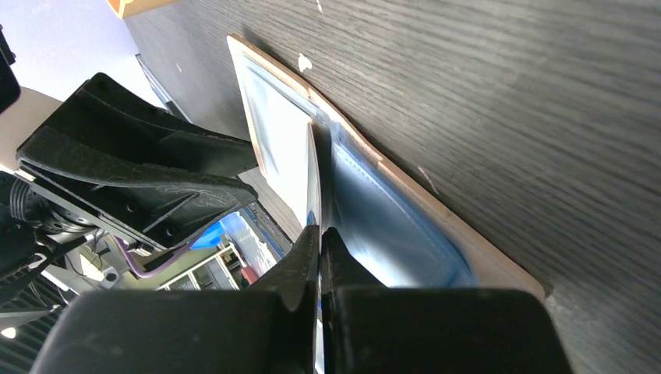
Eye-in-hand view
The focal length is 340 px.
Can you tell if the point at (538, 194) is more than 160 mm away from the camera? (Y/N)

N

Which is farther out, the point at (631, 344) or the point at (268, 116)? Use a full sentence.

Of the point at (631, 344) and the point at (268, 116), the more distant from the viewpoint is the point at (268, 116).

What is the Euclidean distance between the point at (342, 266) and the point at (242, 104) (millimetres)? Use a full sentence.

As the crow flies, the point at (342, 266) to the point at (242, 104) is 165 mm.

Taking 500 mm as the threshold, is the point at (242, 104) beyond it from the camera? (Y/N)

N

